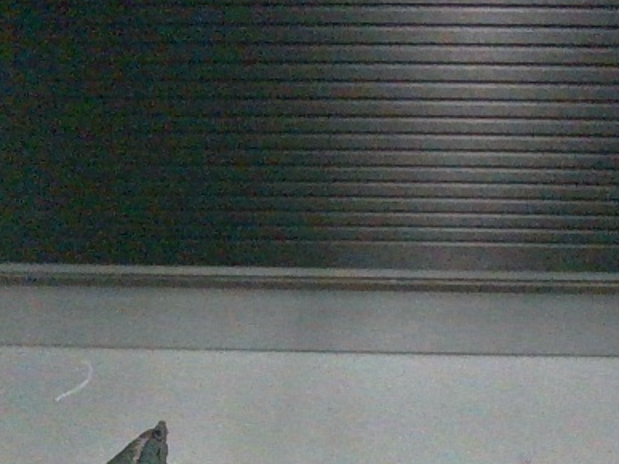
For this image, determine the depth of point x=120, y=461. 9.1 centimeters
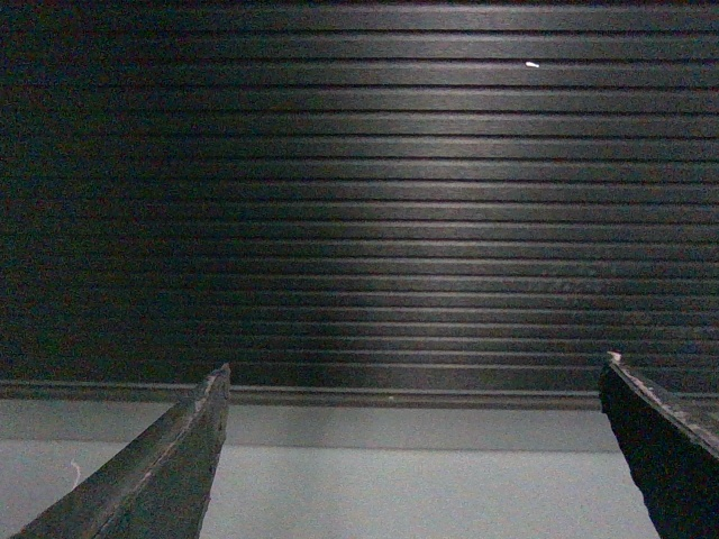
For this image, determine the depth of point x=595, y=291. 51.0 centimeters
